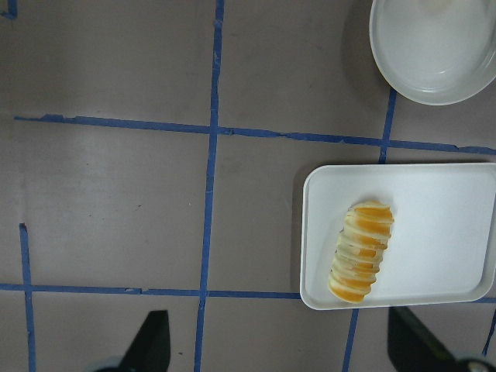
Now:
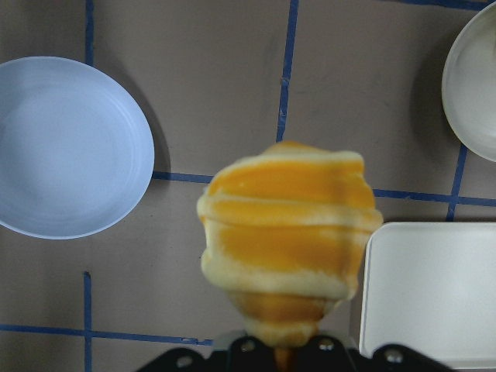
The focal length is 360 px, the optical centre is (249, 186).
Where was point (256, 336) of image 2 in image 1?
on the gripper
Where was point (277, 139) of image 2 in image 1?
[213, 84]
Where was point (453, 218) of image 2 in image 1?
[385, 161]
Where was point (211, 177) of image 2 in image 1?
[148, 122]
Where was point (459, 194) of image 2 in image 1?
[390, 138]
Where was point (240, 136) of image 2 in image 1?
[175, 80]
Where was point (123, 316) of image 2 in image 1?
[63, 268]
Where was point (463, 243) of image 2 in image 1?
[395, 185]
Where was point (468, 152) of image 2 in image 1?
[397, 95]
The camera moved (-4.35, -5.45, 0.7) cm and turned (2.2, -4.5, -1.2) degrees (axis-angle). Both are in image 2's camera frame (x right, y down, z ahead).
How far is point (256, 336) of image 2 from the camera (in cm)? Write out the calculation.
In image 1: it moves with the camera, so can't triangulate
Depth ≈ 12.3 cm
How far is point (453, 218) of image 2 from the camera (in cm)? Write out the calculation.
In image 1: (385, 161)
Lens distortion: small
Without the rotation = (385, 161) rotated by (-2.2, 4.5, 1.2) degrees = (418, 178)
Parallax in y = 178 - 218 = -40 px
Pixels from centre = 178 - 186 = -8 px
Depth = (focal length · move down - pixels from centre · move ahead) / parallax = (360 · (-5.45) - (-8) · 0.7) / (-40) = (-1962 - (-5.6)) / (-40) = -1956.4 / (-40) = 48.9 cm
